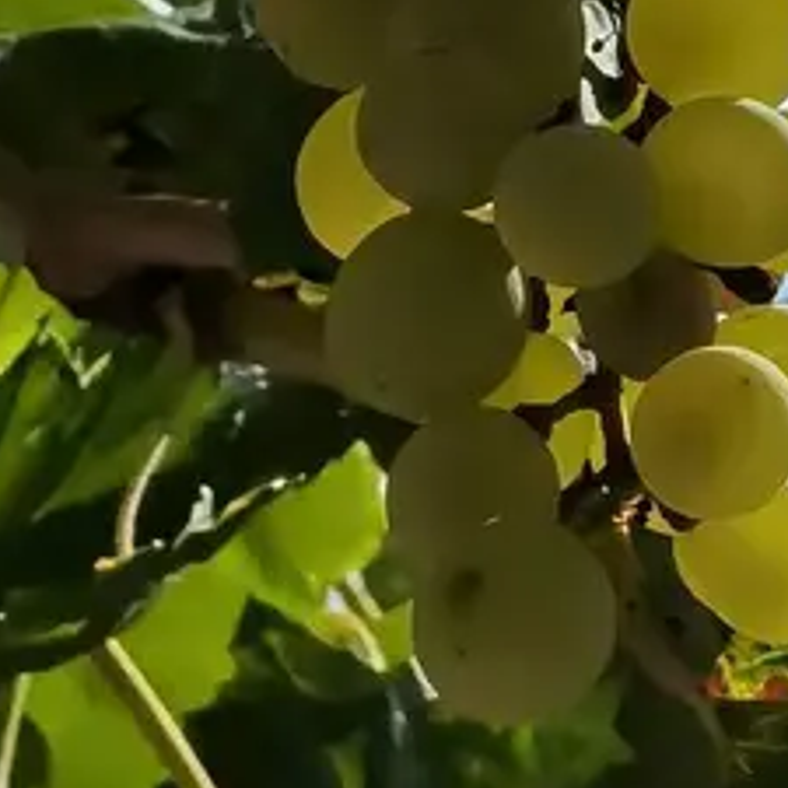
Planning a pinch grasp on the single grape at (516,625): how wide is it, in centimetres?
1.6 centimeters.
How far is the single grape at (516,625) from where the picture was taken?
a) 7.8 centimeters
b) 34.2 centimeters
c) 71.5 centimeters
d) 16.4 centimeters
b
